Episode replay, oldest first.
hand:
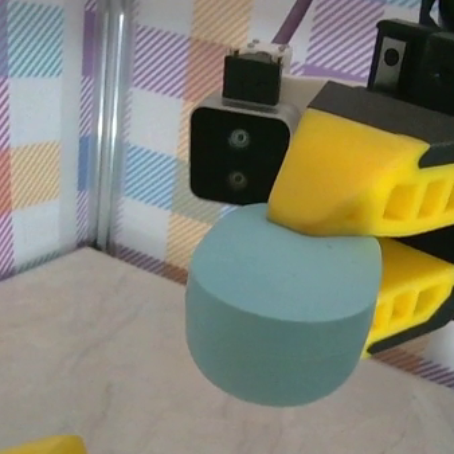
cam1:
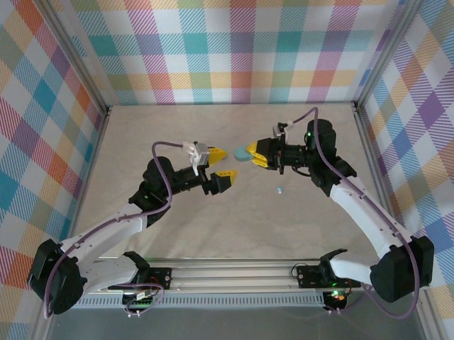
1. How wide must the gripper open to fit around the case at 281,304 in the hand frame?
about 3.7 centimeters
